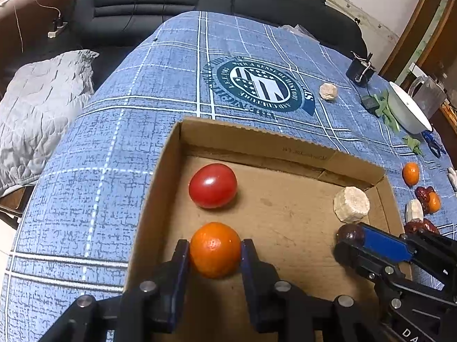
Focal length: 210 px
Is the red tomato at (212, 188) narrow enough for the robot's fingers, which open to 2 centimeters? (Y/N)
N
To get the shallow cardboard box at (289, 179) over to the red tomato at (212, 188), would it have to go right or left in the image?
Left
